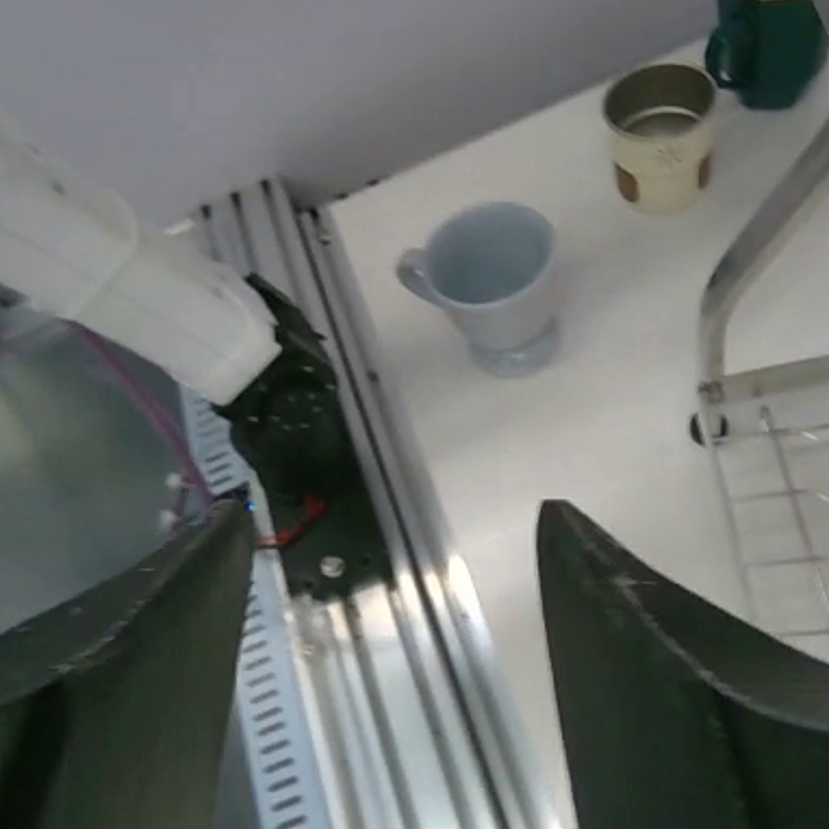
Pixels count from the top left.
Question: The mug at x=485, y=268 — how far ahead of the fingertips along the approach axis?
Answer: Looking down the gripper's axis, the fingertips are behind the mug at x=485, y=268 by 358 mm.

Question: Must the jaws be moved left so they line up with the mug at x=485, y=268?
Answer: no

